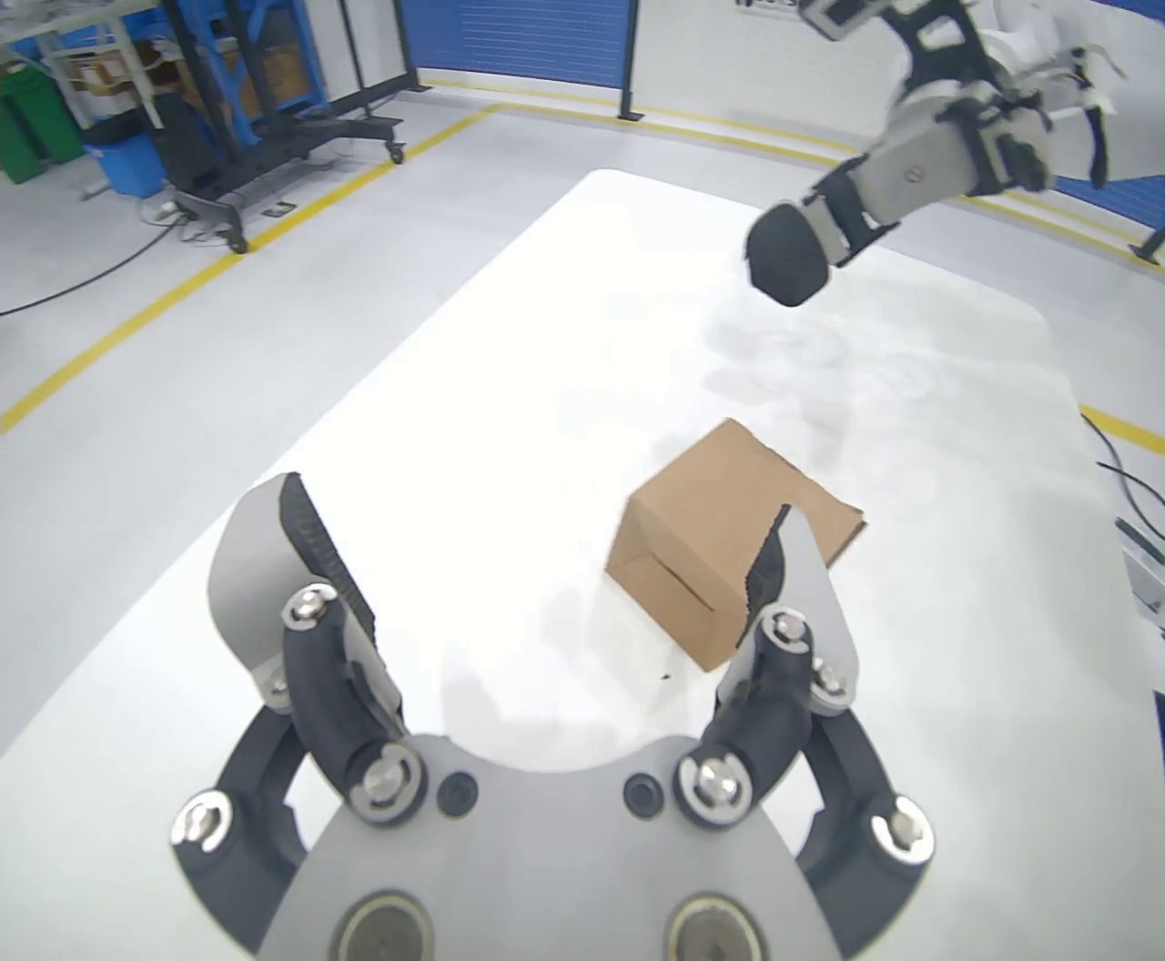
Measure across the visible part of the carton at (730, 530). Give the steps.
Real span ≈ 10.9 cm
Edges: (647, 614), (794, 466)
Apparent span = sqrt((794 - 647)^2 + (614 - 466)^2) = 209 px
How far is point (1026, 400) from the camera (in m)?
0.383
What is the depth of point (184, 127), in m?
1.484
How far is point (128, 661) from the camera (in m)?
0.212
